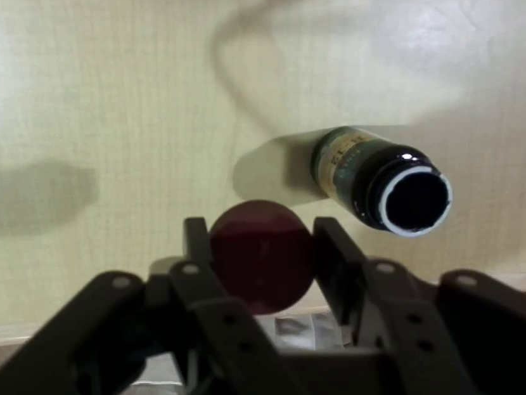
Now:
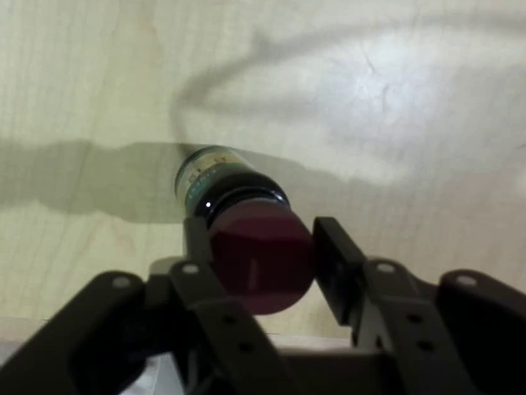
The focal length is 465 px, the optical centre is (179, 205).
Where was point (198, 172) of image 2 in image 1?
[339, 154]
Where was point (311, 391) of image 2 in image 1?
on the gripper
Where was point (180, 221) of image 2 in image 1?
[316, 198]
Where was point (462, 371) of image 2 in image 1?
on the gripper
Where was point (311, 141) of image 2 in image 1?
[425, 104]
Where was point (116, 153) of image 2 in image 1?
[254, 151]
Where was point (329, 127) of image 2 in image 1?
[441, 87]
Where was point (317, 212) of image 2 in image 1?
[440, 167]
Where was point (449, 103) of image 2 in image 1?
out of view
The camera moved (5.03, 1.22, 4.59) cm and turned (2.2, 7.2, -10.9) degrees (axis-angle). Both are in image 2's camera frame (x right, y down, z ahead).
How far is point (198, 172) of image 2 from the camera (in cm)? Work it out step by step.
Match in image 1: (339, 154)
Lens distortion: small
Corrected for the turn = (339, 154) rotated by (-2.2, -7.2, 10.9) degrees = (281, 198)
Disparity in x = 281 - 198 = 83 px
Pixels from centre = 281 - 179 = 102 px
Depth = (focal length × move right - pixels from centre × move ahead) / disparity = (465 × 5.03 - 102 × 4.59) / 83 = (2338.95 - 468.18) / 83 = 1870.77 / 83 = 22.5 cm
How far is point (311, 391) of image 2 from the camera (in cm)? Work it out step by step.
Match in image 1: it moves with the camera, so can't triangulate
Estimated depth ≈ 8.6 cm
